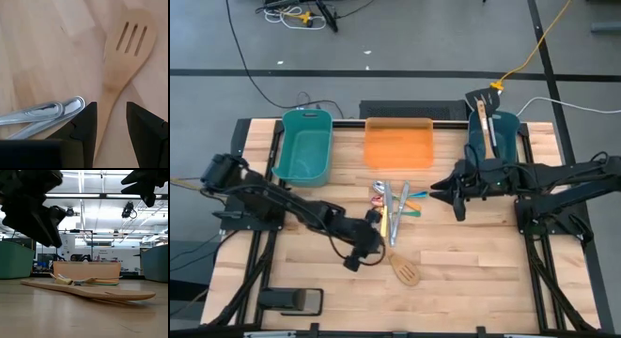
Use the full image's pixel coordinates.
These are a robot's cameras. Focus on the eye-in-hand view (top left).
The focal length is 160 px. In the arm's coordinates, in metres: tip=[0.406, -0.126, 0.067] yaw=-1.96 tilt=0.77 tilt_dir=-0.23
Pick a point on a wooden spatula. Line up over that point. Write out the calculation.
Wooden spatula: at (123, 52)
Spot straight below the gripper: (116, 124)
Gap right in the picture: about 0.013 m
Gap up in the picture: about 0.090 m
Picture right, in the arm's axes = (cos(yaw), sin(yaw)) = (cos(-1.96), sin(-1.96)) = (-0.379, -0.925)
Picture up, in the arm's axes = (-sin(yaw), cos(yaw)) = (0.925, -0.379)
Move = gap right * picture right + gap up * picture up = 0.013 * (-0.379, -0.925) + 0.090 * (0.925, -0.379) = (0.078, -0.046) m
New position = tip + move = (0.406, -0.126) + (0.078, -0.046) = (0.484, -0.172) m
Distance to move = sqrt(0.078^2 + (-0.046)^2) = 0.091 m
Already lined up (within 0.02 m)? 0.091 >= 0.02, so no
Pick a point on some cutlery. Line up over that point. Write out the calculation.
Cutlery: at (15, 117)
Spot straight below the gripper: (116, 124)
Gap right in the picture: about -0.114 m
Gap up in the picture: about 0.008 m
Picture right, in the arm's axes = (cos(yaw), sin(yaw)) = (cos(-1.96), sin(-1.96)) = (-0.379, -0.925)
Picture up, in the arm's axes = (-sin(yaw), cos(yaw)) = (0.925, -0.379)
Move = gap right * picture right + gap up * picture up = -0.114 * (-0.379, -0.925) + 0.008 * (0.925, -0.379) = (0.051, 0.102) m
New position = tip + move = (0.406, -0.126) + (0.051, 0.102) = (0.457, -0.024) m
Distance to move = sqrt(0.051^2 + 0.102^2) = 0.114 m
Already lined up (within 0.02 m)? 0.114 >= 0.02, so no
